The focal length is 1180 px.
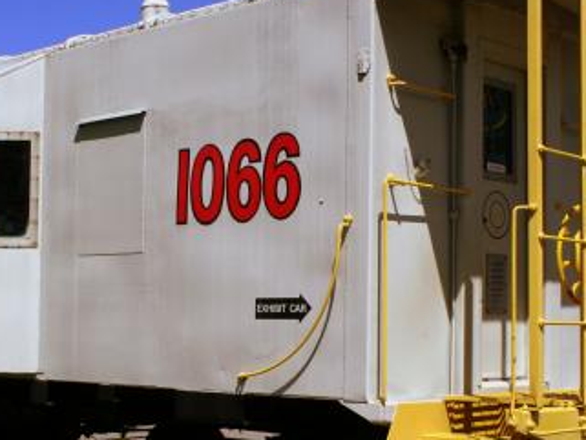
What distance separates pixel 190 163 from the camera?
7.80 meters

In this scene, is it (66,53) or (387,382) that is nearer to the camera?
(387,382)

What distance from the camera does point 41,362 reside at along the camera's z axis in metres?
8.73

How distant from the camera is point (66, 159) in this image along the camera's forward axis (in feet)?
28.5

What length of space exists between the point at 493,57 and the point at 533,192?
1960mm

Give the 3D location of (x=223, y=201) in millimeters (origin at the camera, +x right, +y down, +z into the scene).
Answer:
(-446, -117, 7576)

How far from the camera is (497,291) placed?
299 inches

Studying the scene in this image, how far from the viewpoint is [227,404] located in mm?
7597

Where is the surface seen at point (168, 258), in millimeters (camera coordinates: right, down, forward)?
(-831, 256, 7860)

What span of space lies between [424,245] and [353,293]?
0.61 metres

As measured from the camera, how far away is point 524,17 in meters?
7.85

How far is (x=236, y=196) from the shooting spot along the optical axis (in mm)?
7516

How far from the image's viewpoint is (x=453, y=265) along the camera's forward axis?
730cm

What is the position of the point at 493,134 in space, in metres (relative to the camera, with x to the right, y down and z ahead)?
(1.30, -0.56, 7.70)

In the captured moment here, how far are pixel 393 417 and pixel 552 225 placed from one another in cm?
219

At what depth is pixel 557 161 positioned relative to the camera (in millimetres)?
8134

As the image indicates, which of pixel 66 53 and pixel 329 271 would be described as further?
pixel 66 53

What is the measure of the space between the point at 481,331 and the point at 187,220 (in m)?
2.04

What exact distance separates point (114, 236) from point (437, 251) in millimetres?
2381

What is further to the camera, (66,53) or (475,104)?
(66,53)

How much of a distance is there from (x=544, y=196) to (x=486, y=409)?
174 cm
